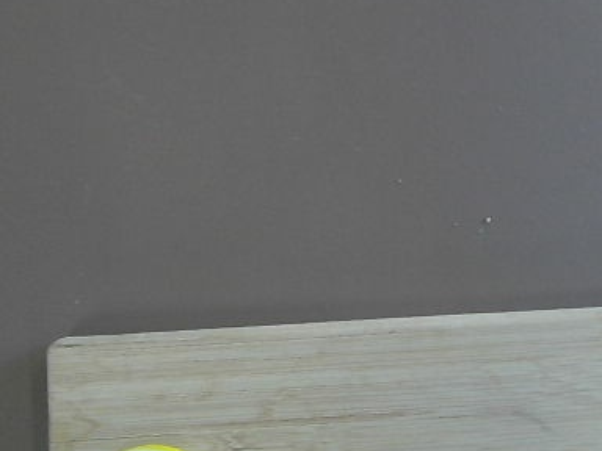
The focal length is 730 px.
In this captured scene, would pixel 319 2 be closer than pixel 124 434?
No

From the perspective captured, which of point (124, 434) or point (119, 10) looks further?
point (119, 10)

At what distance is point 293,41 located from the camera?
32.5 centimetres

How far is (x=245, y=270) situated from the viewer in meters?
0.322

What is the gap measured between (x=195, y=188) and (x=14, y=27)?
0.103 m

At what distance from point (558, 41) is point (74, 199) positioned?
0.754 feet

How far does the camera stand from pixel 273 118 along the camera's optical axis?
0.324 meters

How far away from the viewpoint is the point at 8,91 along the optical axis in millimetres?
318

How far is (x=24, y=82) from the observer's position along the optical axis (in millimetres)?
318

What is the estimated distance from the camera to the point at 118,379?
0.301m

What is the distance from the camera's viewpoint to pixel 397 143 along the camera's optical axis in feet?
1.074

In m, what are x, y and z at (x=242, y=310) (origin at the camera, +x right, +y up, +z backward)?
(-0.026, -0.037, -0.321)

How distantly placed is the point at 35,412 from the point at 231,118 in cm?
15.1

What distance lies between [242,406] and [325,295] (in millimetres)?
59

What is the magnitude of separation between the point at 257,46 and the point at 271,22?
12mm

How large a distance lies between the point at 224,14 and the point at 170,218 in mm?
93

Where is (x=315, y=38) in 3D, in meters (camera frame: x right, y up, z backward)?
(0.007, 0.084, -0.326)

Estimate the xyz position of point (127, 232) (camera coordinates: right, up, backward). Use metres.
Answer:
(-0.075, -0.003, -0.319)

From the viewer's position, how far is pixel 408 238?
0.327m

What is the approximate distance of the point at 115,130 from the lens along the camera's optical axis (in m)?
0.320
